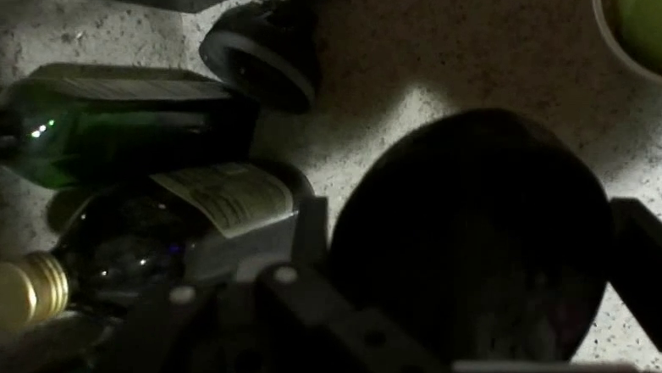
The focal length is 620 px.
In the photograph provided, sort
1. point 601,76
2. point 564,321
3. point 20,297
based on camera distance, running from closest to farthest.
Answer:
1. point 564,321
2. point 20,297
3. point 601,76

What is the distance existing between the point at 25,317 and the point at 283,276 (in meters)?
0.257

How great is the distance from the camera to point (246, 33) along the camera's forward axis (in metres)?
0.427

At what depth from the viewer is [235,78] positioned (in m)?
0.477

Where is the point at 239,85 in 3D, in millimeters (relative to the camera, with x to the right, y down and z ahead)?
(-72, -80, 488)

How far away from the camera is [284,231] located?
1.514ft

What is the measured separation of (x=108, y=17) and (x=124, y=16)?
1.8 centimetres

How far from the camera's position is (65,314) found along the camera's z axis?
1.469 ft

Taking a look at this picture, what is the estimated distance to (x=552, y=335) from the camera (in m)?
0.156

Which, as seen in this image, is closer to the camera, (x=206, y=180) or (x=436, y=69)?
(x=206, y=180)

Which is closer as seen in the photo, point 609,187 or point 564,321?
point 564,321

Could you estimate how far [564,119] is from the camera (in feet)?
1.378

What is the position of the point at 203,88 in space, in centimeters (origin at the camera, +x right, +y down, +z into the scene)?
(-10.1, -7.8, 49.1)

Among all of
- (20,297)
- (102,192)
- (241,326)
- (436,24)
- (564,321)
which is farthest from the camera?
(436,24)

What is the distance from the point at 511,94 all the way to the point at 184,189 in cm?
23.4

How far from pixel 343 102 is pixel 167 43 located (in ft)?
0.541

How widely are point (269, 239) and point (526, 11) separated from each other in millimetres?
241

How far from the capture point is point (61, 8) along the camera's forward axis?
0.436 meters

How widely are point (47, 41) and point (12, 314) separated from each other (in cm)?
19.4

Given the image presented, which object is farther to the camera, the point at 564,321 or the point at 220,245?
the point at 220,245

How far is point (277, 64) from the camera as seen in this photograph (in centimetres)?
42.6

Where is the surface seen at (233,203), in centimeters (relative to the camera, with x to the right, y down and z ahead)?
(-6.4, 1.1, 40.8)

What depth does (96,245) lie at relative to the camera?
35.7 cm
